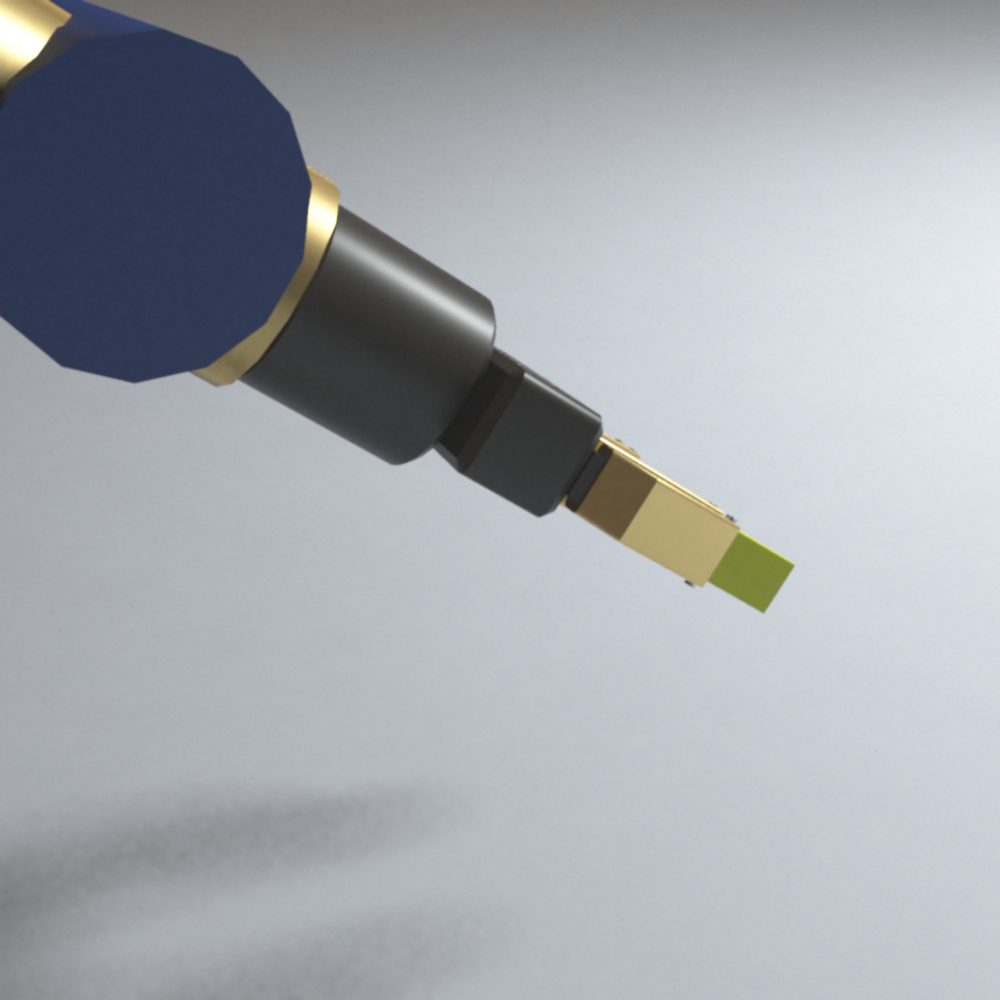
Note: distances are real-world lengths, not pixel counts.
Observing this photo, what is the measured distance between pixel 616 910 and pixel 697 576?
14.0 cm

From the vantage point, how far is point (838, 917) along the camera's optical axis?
1.955ft

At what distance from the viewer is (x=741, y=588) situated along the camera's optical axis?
58.6 centimetres

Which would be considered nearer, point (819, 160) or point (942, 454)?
point (942, 454)

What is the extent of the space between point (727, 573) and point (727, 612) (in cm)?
23.4

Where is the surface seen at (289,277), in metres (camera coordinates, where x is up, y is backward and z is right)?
(0.071, -0.497, -0.067)

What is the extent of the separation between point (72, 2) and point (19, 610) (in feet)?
1.344

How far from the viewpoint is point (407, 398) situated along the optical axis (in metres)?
0.532

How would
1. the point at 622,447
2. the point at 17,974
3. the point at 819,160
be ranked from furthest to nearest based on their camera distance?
1. the point at 819,160
2. the point at 622,447
3. the point at 17,974

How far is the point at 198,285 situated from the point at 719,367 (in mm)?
701

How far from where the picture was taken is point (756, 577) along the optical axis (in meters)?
0.586

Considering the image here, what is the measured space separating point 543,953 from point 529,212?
41.71 inches

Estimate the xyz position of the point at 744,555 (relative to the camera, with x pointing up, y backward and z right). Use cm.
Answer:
(-2.1, -58.1, 9.1)

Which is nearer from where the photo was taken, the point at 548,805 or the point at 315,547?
the point at 548,805

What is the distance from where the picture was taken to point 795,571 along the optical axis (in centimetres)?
84.9

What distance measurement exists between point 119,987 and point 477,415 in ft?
0.815

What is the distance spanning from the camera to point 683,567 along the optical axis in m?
0.556

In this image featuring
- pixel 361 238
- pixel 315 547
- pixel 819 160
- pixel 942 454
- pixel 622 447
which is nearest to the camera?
pixel 361 238

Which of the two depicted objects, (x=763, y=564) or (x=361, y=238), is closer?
(x=361, y=238)

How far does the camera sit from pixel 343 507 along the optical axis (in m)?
0.938

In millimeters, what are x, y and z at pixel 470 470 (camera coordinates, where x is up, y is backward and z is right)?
(10, -527, -10)

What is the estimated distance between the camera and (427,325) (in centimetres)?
52.9

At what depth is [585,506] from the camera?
0.544m
